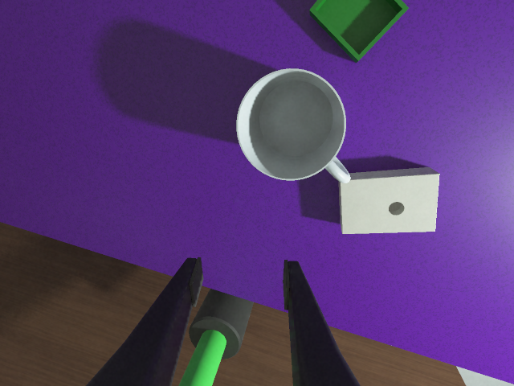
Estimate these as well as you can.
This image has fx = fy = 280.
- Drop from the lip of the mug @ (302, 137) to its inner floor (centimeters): 8
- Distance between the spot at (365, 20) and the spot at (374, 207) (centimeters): 20
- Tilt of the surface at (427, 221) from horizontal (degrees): 0
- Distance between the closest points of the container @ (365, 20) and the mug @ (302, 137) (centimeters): 4
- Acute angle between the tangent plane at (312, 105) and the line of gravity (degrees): 90
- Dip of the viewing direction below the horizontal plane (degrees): 67
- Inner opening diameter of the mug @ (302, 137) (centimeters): 9
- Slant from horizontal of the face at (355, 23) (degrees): 0
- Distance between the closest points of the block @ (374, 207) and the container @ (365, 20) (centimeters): 12
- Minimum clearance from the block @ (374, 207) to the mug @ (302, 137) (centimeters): 1
